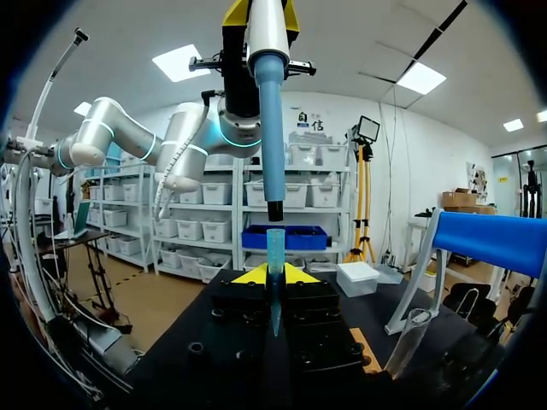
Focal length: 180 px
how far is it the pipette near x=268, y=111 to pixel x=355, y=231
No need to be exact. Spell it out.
One hundred seventy-five centimetres
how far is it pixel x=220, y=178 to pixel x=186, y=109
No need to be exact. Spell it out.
Two hundred five centimetres
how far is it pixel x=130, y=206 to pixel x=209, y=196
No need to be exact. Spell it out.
One hundred ninety-one centimetres
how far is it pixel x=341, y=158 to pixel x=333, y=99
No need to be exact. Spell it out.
One hundred twenty centimetres
